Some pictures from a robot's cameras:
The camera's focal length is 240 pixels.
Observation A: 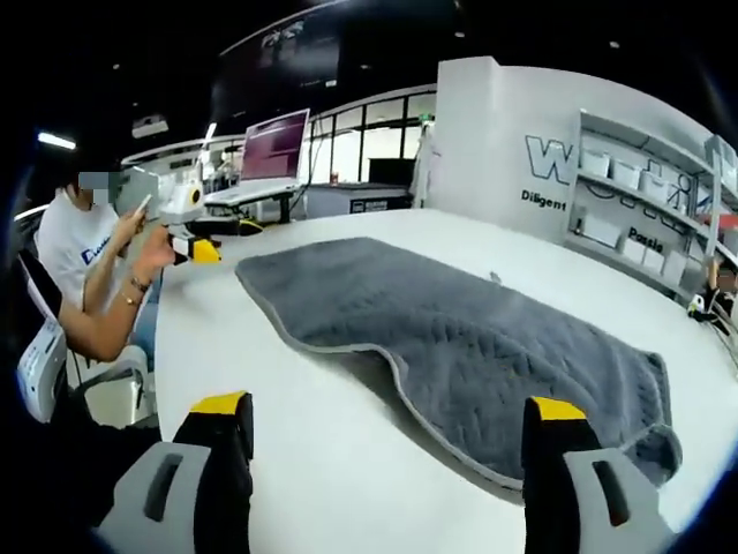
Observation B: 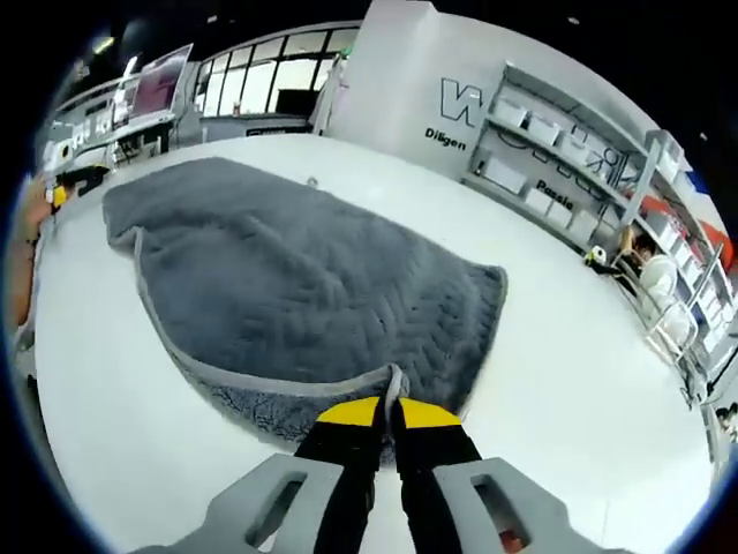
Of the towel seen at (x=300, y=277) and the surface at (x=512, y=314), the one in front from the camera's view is the towel seen at (x=300, y=277).
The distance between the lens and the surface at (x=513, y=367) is 198 millimeters.
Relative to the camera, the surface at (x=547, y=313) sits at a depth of 297 millimeters.
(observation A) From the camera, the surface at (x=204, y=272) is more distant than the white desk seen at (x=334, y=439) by 239 millimeters.
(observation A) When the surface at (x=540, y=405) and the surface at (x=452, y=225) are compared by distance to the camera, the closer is the surface at (x=540, y=405).
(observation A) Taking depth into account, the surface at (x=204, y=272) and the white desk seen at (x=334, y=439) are 421 millimeters apart.
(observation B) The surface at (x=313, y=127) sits 2211 millimeters from the camera.
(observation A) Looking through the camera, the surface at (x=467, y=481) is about 119 millimeters away.
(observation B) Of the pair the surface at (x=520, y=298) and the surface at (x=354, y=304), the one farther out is the surface at (x=520, y=298).
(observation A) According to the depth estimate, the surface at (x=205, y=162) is 4457 millimeters from the camera.
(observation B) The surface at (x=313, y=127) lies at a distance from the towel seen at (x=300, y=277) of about 2768 millimeters.
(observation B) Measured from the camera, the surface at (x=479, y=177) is 1823 millimeters away.
